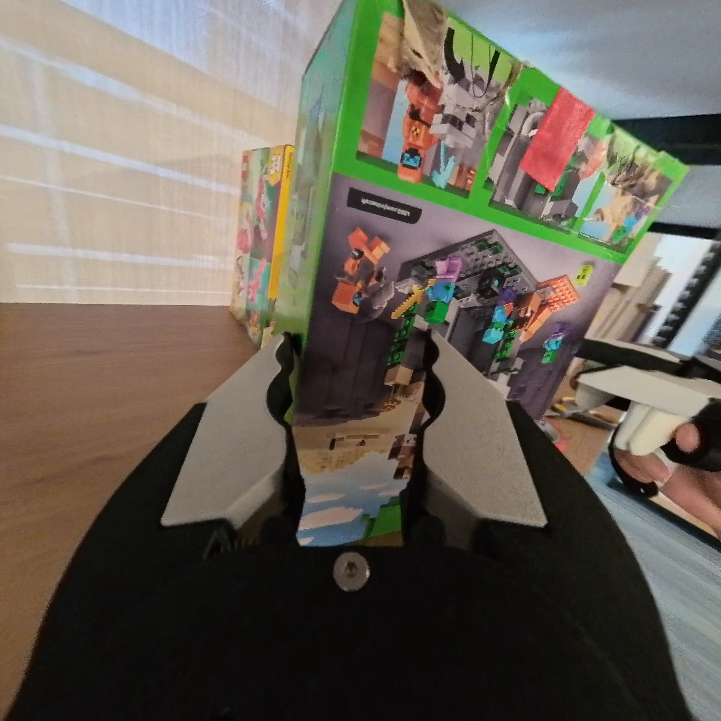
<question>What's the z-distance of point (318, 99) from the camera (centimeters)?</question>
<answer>12 centimeters</answer>
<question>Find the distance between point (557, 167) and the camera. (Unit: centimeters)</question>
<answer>14 centimeters</answer>
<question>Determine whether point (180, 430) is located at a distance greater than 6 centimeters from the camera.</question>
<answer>Yes</answer>
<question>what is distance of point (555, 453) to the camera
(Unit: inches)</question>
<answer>3 inches</answer>
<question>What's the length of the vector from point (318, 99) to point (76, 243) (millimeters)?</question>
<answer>492 millimeters</answer>
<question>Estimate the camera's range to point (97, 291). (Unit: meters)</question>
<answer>0.46 meters</answer>
